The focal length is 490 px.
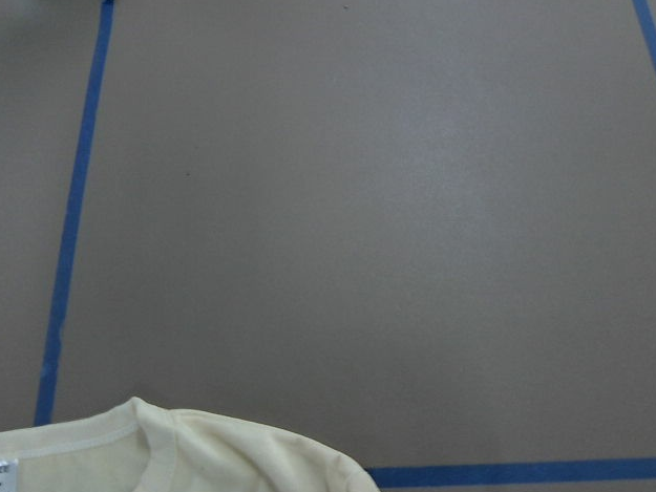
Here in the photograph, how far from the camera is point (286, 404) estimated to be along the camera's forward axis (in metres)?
0.27

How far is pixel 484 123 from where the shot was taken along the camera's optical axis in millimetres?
326

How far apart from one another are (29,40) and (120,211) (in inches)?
6.91

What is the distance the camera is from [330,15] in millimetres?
367

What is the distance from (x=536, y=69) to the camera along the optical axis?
0.34m

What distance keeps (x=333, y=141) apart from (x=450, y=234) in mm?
100

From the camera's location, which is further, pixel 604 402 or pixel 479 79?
pixel 479 79

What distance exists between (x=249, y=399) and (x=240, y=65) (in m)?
0.23

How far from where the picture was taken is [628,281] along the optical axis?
28.3 cm

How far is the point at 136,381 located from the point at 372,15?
301 millimetres

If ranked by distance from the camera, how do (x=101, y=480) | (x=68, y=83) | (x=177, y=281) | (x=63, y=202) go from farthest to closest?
(x=68, y=83) > (x=63, y=202) > (x=177, y=281) > (x=101, y=480)

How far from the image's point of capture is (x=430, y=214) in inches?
12.00

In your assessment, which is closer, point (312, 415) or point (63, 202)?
point (312, 415)

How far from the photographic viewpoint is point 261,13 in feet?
1.22

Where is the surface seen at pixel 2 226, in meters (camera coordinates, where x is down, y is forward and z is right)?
(-0.013, 0.317, -0.213)

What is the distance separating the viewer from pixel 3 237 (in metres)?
0.31

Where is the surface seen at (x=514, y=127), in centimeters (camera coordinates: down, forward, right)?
(-7.9, 32.4, 12.4)

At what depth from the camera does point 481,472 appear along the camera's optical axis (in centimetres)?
25.2

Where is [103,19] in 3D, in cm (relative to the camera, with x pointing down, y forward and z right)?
(-17.7, 37.7, -17.5)

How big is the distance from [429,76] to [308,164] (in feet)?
0.36

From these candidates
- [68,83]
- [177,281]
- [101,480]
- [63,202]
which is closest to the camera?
[101,480]

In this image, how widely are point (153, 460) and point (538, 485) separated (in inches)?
7.87

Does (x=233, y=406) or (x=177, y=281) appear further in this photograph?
(x=177, y=281)
